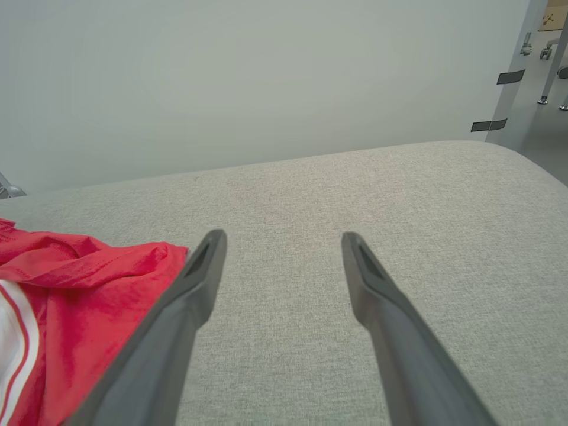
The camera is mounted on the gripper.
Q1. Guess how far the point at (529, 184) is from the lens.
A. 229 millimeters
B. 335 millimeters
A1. B.

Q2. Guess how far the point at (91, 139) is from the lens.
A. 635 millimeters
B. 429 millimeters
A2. A.

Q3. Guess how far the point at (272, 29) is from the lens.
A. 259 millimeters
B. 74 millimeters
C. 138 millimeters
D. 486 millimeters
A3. D.

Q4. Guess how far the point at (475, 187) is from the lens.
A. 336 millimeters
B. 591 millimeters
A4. A.

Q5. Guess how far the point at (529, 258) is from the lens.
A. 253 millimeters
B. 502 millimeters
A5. A.

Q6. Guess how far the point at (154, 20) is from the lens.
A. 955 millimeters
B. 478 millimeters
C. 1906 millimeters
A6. B.

